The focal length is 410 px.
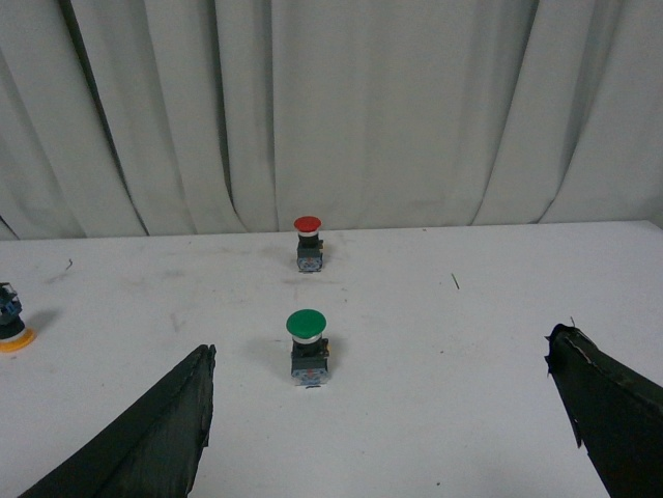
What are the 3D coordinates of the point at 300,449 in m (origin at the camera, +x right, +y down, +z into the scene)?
(-0.028, 0.175, 0.367)

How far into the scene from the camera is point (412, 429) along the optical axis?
1.253 ft

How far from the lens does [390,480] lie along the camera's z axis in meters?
0.341

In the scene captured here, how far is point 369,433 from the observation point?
1.243 ft

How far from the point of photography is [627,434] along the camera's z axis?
7.7cm

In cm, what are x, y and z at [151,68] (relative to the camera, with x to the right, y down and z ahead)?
(-24.7, -25.3, 56.0)

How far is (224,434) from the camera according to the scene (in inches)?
15.09

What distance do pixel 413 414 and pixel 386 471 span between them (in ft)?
0.211

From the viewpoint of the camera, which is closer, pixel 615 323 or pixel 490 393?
pixel 490 393

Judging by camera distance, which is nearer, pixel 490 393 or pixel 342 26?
pixel 490 393

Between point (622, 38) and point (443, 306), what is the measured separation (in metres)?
0.420

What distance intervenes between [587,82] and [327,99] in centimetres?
36.5

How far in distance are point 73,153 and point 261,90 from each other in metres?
0.311

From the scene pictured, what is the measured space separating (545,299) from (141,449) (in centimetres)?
56.7

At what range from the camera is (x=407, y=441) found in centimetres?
37.1

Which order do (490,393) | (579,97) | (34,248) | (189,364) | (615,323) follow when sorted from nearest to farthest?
1. (189,364)
2. (490,393)
3. (615,323)
4. (579,97)
5. (34,248)

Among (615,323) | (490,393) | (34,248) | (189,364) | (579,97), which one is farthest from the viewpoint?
(34,248)

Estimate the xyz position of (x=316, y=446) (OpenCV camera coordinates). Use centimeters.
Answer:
(-1.4, 17.3, 37.0)

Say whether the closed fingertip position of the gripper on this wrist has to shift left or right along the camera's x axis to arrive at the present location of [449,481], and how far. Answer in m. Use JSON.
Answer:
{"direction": "right", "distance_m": 0.089}

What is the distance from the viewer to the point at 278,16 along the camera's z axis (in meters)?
0.513

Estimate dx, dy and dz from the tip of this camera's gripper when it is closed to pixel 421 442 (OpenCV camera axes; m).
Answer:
(0.072, 0.147, 0.269)

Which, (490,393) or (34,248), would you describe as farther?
(34,248)

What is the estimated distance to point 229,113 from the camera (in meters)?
0.583

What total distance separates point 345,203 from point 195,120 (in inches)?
10.23

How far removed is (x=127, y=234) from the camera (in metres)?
0.720

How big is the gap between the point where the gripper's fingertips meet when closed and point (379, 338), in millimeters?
396

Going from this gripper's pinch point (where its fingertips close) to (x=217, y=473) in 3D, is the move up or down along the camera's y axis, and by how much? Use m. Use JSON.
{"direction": "down", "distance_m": 0.166}
